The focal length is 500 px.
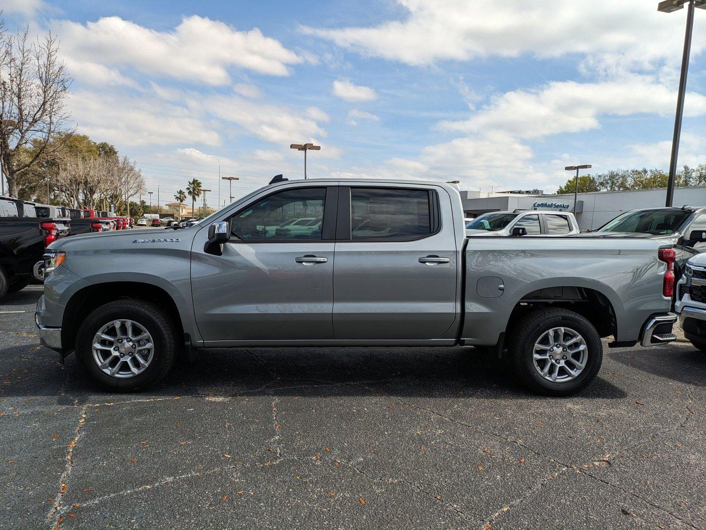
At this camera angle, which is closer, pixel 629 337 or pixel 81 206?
pixel 629 337

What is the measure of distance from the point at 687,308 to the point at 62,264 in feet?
21.3

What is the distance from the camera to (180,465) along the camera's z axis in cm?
320

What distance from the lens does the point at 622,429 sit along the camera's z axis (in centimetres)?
390

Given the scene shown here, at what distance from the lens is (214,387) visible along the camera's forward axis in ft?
15.4

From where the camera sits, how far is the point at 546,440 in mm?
3672

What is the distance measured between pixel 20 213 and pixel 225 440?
12.6 m

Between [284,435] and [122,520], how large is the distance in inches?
49.7

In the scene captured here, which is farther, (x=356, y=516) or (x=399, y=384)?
(x=399, y=384)

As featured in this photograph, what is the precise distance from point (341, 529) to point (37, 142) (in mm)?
33090

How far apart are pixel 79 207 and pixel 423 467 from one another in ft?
210

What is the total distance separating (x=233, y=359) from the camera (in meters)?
5.62

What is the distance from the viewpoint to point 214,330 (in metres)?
4.43

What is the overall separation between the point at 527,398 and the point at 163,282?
3.39 m

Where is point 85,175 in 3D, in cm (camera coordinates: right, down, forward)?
(-2960, -990, 5584)

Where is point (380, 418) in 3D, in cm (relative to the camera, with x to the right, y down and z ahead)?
(22, 122, 400)

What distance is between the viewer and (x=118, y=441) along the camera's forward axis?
3.51m

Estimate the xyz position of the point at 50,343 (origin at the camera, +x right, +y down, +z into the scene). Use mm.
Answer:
(-2632, 682, 4387)

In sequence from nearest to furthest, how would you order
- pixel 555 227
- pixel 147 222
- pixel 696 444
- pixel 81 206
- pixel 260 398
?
pixel 696 444 < pixel 260 398 < pixel 555 227 < pixel 81 206 < pixel 147 222

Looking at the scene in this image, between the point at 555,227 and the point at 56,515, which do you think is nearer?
the point at 56,515

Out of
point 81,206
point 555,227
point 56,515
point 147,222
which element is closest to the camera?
point 56,515

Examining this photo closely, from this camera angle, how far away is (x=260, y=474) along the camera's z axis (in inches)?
122

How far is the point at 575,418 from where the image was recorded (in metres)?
4.10
